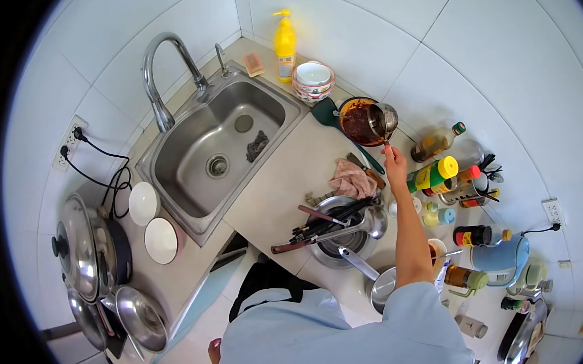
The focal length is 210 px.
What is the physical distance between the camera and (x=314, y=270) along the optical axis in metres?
0.553

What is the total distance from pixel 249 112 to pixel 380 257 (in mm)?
770

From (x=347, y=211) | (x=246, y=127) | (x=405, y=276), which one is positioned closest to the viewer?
(x=405, y=276)

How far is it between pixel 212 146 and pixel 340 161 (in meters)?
0.559

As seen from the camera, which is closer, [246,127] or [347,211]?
[347,211]

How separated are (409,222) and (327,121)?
399 mm

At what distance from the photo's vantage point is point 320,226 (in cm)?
57.2

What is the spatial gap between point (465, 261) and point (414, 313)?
0.659 metres

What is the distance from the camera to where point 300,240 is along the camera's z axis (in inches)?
21.38

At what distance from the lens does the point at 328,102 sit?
63.9 cm

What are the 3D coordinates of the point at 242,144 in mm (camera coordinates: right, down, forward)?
(-216, -161, 871)

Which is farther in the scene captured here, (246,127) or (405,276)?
(246,127)

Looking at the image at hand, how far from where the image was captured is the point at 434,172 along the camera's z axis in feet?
1.441

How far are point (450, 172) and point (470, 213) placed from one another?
42.2 centimetres

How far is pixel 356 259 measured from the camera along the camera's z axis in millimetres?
491

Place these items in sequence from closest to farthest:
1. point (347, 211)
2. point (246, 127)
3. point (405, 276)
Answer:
point (405, 276) → point (347, 211) → point (246, 127)

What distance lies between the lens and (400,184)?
0.429m

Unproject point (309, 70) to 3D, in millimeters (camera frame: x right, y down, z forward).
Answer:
(47, -356, 593)

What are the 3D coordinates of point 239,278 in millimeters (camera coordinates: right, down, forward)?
(-338, 588, 1157)

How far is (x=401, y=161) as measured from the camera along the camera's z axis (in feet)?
1.485

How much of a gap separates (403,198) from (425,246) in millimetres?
122

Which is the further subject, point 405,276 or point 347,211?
point 347,211

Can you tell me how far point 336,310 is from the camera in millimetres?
390
